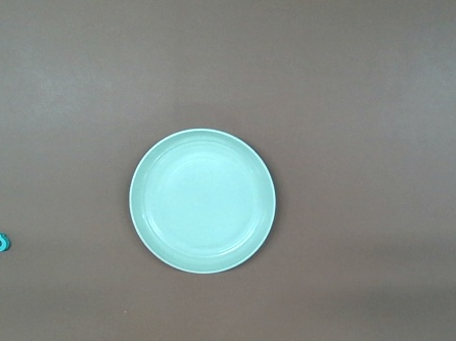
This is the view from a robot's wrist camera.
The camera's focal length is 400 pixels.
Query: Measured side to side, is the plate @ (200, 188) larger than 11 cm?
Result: Yes.
